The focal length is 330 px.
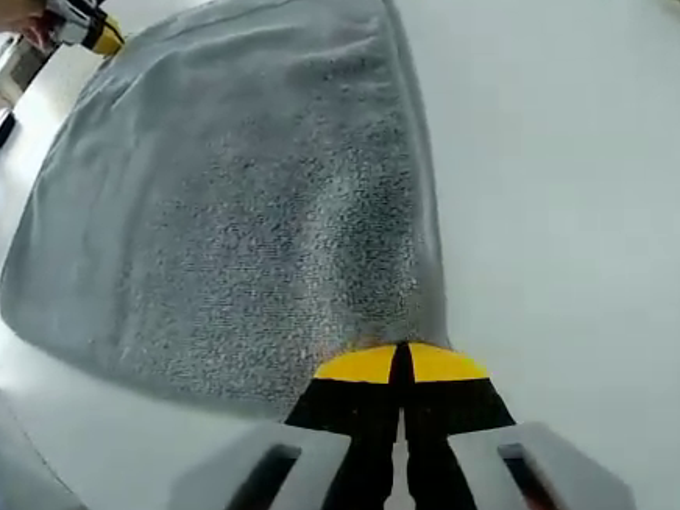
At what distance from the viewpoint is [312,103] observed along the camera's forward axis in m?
0.17

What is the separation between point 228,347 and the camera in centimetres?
14.0

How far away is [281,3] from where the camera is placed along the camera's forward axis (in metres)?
0.22

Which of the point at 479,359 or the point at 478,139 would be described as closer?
the point at 479,359

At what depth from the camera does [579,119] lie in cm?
14.5

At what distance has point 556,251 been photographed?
0.410 ft

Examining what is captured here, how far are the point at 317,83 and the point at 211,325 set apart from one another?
0.484 ft

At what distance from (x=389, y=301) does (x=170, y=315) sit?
107 mm

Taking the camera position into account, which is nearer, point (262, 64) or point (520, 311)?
point (520, 311)

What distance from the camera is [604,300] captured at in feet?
0.37

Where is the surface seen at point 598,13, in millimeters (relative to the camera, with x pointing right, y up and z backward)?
(248, 230, -179)

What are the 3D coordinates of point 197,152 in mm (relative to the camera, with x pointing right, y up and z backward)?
(-87, 57, -178)

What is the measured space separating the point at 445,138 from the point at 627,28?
0.27 meters

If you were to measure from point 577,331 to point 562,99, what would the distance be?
141 millimetres

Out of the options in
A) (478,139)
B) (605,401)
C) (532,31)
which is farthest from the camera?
(532,31)

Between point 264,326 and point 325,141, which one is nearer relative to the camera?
point 264,326

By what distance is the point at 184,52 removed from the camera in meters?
0.21

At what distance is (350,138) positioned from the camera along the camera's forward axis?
0.531 ft

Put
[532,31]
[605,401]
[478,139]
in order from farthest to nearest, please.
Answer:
1. [532,31]
2. [478,139]
3. [605,401]

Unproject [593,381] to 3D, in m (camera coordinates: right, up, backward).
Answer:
(0.103, -0.061, -0.103)

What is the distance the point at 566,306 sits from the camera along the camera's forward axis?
4.58 inches

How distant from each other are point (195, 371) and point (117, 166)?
14.9 centimetres

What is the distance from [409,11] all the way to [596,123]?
0.17m
